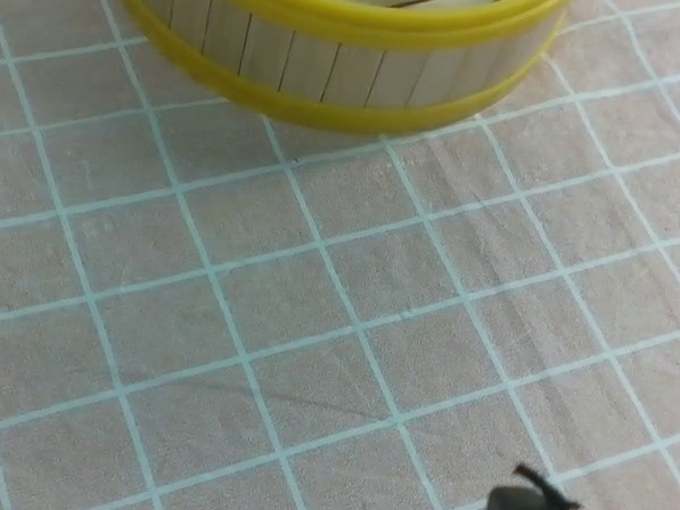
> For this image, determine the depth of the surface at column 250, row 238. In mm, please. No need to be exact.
416 mm
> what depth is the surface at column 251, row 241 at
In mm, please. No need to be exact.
416 mm
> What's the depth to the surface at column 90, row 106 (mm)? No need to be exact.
430 mm
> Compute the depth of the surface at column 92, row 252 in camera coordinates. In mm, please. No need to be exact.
395 mm
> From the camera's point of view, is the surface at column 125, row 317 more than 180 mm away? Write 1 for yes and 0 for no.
1
